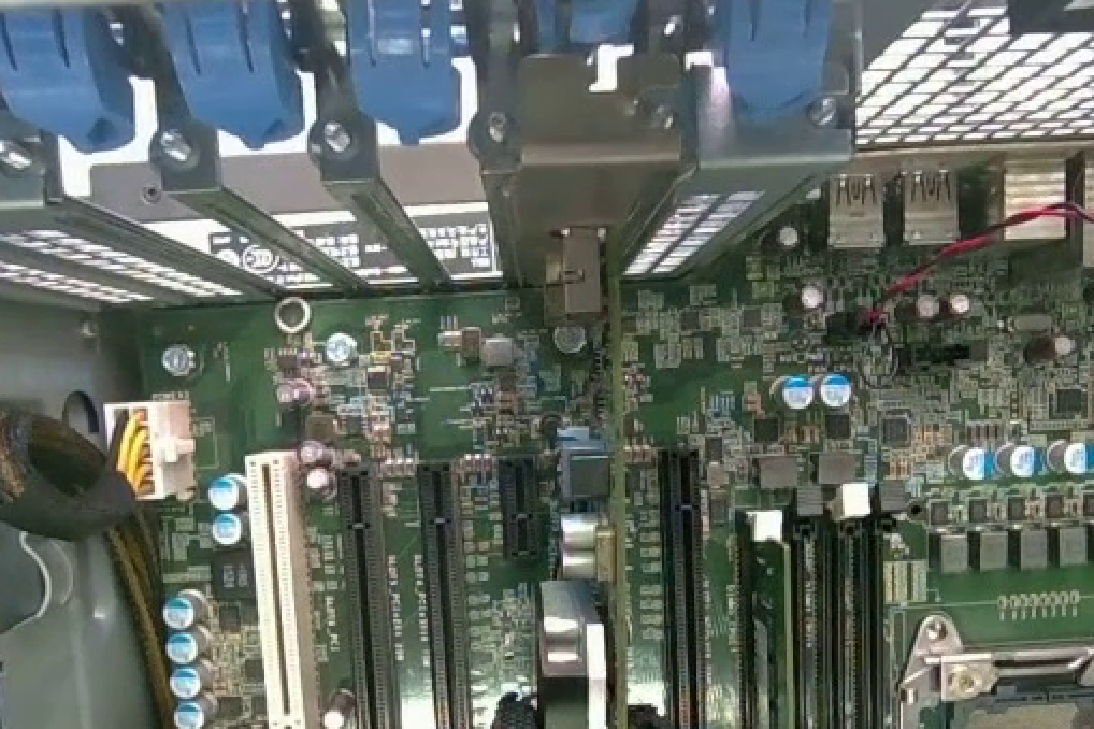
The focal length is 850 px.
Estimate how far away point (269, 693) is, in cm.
21.1
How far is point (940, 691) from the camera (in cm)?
22.3
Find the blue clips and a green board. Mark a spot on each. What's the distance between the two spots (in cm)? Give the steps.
Blue clips: pixel (400, 56), depth ≈ 9.3 cm
Green board: pixel (884, 377), depth ≈ 21.8 cm
Gap across the image ≈ 10.7 cm
Depth gap = 21.8 − 9.3 = 12.5 cm
Total distance = √(gap across the image² + depth gap²) = √(10.7² + 12.5²) = 16.5 cm
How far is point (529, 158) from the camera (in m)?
0.10
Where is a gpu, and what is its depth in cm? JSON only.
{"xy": [577, 659], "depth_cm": 13.8}
